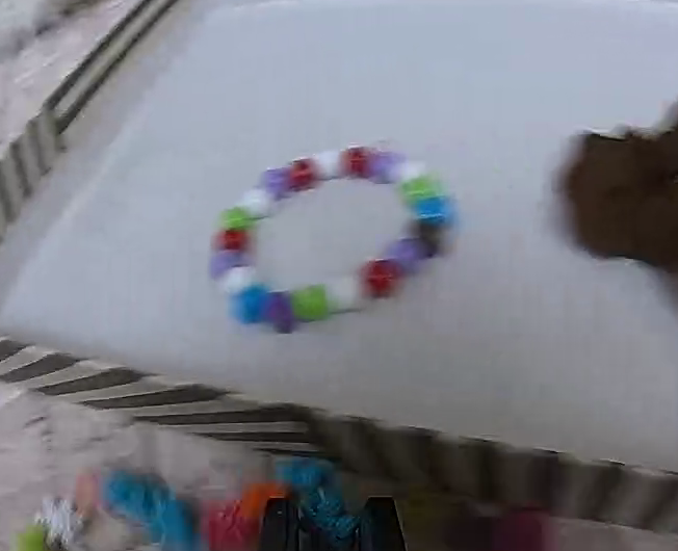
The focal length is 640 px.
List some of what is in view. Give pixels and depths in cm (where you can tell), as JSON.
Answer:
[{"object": "tray", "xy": [17, 181], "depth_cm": 21.6}, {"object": "coiled bracelet", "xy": [144, 522]}]

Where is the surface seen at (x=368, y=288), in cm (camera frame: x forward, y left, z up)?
(16.8, -0.8, -0.3)

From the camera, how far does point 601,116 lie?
0.20m

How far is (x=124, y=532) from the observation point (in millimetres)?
146

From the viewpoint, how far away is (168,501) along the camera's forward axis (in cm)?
14.6

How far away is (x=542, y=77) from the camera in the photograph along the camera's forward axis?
0.22 m

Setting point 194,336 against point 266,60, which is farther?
point 266,60

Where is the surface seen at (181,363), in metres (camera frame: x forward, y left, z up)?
(0.174, 0.044, -0.024)

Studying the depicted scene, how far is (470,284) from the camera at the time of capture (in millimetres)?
167

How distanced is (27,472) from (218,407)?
0.08 m

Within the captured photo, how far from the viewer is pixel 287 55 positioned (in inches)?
10.41

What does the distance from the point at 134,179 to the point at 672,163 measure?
185mm

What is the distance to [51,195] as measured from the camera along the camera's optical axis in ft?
0.76

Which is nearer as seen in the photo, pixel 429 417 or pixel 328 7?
pixel 429 417

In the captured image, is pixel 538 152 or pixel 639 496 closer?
pixel 639 496

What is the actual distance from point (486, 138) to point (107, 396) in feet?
0.45

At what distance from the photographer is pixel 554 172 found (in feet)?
0.61

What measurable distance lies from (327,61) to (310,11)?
0.05 m
